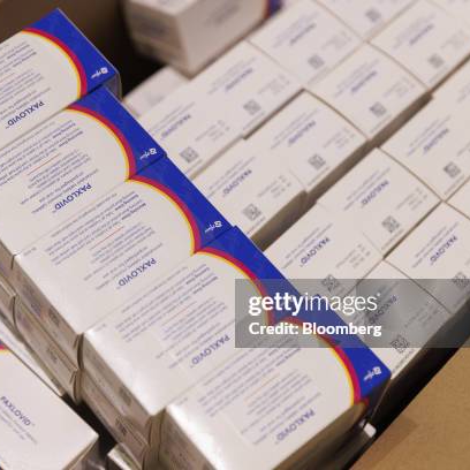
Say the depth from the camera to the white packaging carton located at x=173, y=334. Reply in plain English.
The z-distance from the camera to the white packaging carton located at x=173, y=334 is 804 mm.
